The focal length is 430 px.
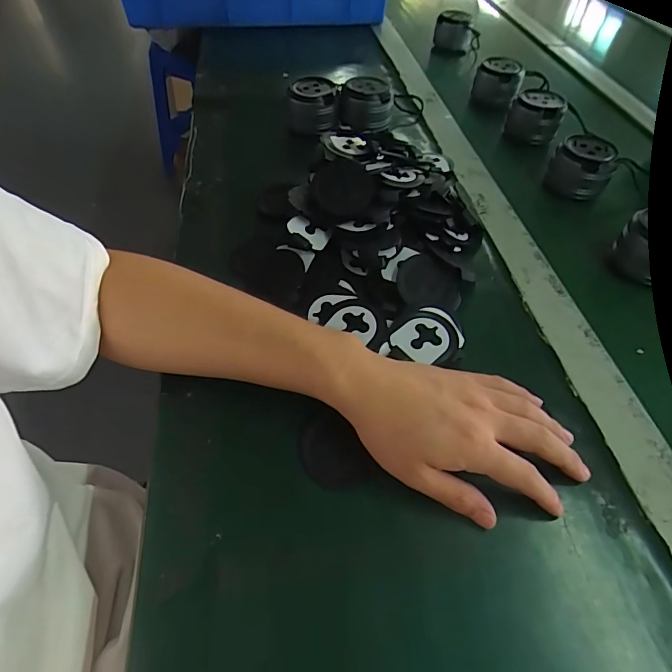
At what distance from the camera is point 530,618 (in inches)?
10.33

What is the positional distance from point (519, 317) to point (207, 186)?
38.7cm

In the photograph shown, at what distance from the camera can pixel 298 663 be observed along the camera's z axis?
25.5cm

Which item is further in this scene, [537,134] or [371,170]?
[537,134]

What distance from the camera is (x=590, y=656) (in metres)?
0.25

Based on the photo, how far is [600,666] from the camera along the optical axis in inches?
9.83

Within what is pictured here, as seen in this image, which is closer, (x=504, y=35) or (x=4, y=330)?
(x=4, y=330)

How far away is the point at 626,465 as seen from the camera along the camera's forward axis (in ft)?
1.06

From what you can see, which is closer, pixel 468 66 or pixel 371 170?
pixel 371 170

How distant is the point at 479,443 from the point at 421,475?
0.143 feet

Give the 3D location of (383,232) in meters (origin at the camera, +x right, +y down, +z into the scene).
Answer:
(0.047, -0.102, 0.425)

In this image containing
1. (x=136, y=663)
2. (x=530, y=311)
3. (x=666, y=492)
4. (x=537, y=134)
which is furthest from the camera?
(x=537, y=134)

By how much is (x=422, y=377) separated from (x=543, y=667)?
181mm

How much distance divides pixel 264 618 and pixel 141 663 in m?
0.07

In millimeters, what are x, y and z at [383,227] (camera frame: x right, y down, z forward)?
(47, -108, 427)

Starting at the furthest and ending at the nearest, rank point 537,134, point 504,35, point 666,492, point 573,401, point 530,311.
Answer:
point 504,35
point 537,134
point 530,311
point 573,401
point 666,492

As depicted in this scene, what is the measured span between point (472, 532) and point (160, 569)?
0.21 metres

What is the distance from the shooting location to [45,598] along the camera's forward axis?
0.30 metres

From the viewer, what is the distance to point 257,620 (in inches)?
10.51

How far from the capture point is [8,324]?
0.826 ft

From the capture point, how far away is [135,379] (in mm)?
350

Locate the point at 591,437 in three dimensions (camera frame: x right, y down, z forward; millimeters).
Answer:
(200, 79, 337)

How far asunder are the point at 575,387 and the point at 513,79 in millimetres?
546
